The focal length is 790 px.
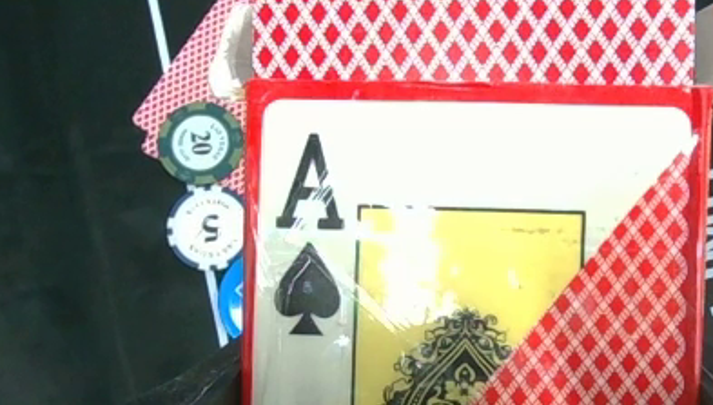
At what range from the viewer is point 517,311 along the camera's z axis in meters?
0.104

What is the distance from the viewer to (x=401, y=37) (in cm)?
11.3

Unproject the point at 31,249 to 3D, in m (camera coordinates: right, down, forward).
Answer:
(-0.148, 0.022, 0.389)

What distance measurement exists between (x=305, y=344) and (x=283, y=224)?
0.017 metres

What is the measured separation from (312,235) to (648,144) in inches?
1.88

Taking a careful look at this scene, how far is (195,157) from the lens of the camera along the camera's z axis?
0.388m

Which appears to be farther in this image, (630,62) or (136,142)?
(136,142)

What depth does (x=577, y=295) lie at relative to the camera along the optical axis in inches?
4.04

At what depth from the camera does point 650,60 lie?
10.4cm

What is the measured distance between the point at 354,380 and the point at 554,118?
4.5 centimetres

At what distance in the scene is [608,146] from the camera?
0.104 metres

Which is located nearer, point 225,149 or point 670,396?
point 670,396

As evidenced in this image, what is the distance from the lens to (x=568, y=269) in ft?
0.339

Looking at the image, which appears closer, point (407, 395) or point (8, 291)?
point (407, 395)

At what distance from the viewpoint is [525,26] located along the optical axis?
10.9 centimetres

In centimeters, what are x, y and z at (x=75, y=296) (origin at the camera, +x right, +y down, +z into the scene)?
(-12.7, 4.4, 38.4)

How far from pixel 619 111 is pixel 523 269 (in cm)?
2.5

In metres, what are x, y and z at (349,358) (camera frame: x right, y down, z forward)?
(-0.001, 0.021, 0.108)

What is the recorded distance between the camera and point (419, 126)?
0.110m

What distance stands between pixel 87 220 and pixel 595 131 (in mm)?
325
